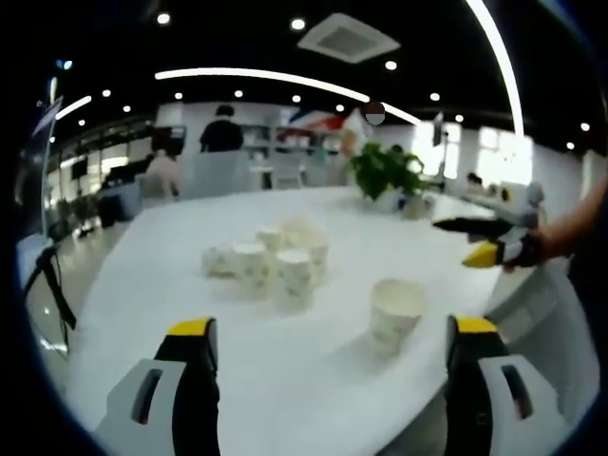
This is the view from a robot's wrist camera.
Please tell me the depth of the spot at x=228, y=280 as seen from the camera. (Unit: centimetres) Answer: 34.2 cm
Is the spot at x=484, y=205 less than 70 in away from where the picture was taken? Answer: No
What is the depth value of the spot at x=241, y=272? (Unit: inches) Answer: 11.4 in
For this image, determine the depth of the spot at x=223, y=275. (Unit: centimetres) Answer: 35.5 cm
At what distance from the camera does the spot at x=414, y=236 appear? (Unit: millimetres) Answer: 631 mm
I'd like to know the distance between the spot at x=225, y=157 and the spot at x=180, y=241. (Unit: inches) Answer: 30.0 in
